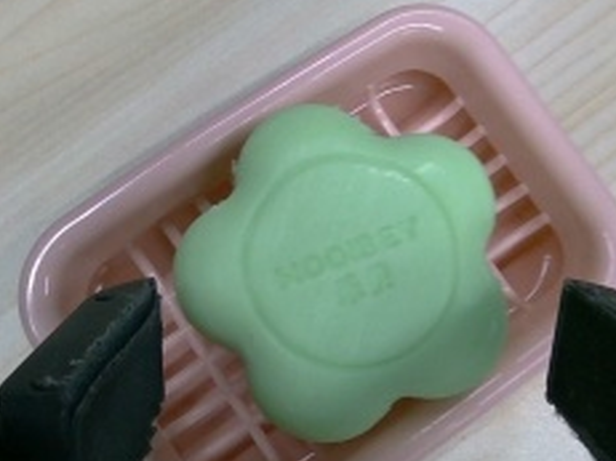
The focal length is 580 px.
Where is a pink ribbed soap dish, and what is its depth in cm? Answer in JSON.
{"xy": [569, 179], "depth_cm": 13.0}
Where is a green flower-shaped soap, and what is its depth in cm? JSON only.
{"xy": [345, 270], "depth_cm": 10.4}
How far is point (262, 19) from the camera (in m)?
0.164
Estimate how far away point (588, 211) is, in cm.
12.9
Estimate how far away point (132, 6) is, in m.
0.164
